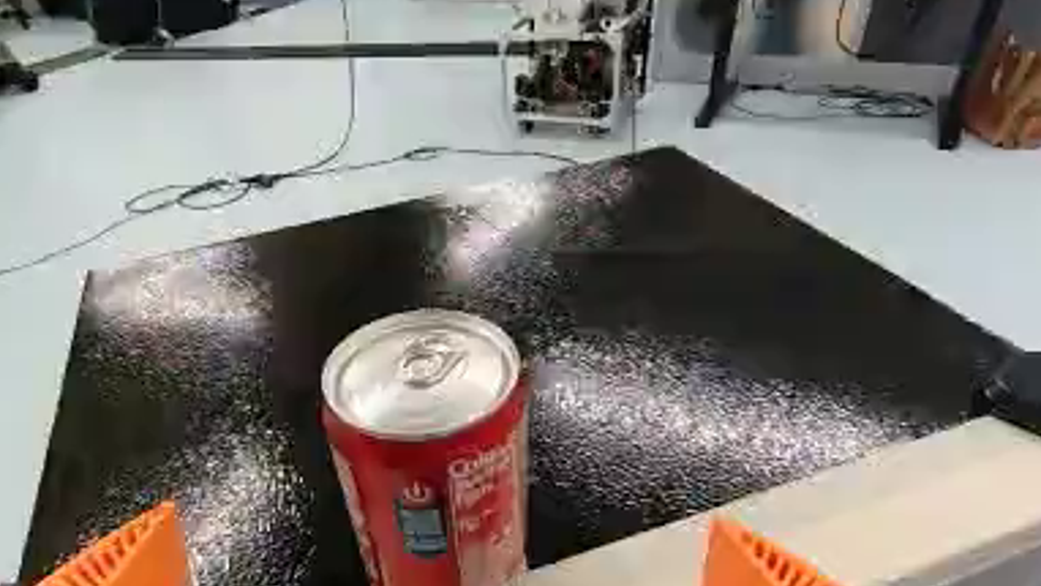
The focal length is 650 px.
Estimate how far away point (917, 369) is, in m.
0.314
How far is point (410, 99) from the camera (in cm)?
335.5
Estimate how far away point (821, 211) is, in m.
2.155
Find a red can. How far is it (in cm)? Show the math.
Position in the image: (421, 385)
Edge pixels: (339, 478), (524, 478)
Apparent size = 524 − 339 = 185 px
Physical size ≈ 5.1 cm
Depth = focal length × physical size / apparent size = 650 × 5.1 / 185 = 17.9 cm
